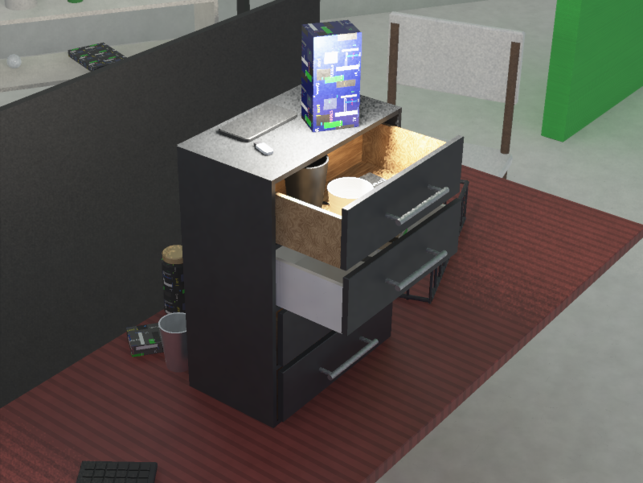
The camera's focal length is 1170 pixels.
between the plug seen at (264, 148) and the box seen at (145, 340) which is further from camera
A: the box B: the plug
A
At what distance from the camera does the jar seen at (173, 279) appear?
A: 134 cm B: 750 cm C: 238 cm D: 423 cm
C
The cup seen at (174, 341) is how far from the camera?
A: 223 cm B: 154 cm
A
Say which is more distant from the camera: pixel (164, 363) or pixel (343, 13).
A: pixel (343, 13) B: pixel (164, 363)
A
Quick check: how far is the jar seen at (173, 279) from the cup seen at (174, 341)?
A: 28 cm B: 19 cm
B
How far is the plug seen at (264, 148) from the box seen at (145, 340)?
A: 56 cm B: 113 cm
A
